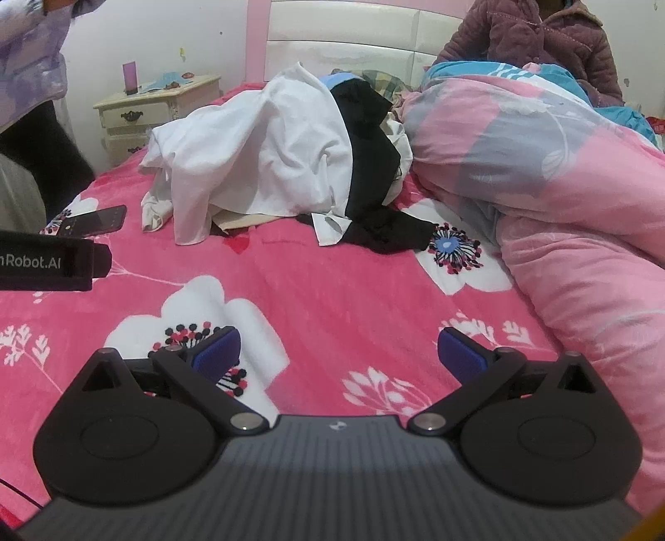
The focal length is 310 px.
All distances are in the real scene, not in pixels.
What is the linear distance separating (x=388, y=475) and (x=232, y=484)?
28 mm

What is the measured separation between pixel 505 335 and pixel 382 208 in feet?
0.803

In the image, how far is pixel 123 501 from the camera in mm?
33

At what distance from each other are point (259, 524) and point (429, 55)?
1350 mm

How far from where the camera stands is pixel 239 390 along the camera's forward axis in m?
0.238

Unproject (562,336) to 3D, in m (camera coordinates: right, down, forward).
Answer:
(0.267, 0.069, 0.296)

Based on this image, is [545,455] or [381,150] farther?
[381,150]

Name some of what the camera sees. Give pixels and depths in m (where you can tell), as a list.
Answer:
- black garment (369, 166): 0.422 m
- blanket (332, 291)
- dark phone (97, 220)
- crumpled white garment (258, 158)

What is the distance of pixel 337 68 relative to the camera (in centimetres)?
103.9

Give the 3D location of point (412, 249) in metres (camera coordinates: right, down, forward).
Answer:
(0.094, -0.038, 0.391)

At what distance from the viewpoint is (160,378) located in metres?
0.081

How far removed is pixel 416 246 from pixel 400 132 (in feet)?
0.725

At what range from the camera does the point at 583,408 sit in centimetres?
5.4

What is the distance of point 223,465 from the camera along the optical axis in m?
0.047

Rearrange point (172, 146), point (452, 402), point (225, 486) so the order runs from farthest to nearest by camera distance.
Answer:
point (172, 146) → point (452, 402) → point (225, 486)

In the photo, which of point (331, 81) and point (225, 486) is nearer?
point (225, 486)

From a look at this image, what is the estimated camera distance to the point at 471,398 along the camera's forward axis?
0.225 ft

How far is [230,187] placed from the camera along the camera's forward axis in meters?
0.389
